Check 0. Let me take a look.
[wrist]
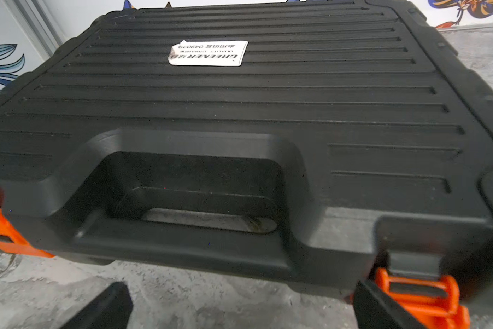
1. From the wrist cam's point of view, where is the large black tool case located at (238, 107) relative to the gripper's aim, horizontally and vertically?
left: 0.002 m; up: 0.050 m
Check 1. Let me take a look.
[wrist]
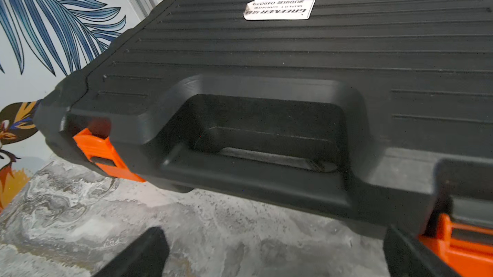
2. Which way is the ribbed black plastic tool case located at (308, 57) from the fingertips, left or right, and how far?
right: 0.022 m
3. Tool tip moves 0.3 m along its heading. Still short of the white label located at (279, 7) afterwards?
no
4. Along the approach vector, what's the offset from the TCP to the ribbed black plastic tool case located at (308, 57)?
0.089 m
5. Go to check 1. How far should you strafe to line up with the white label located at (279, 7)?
right: 0.003 m
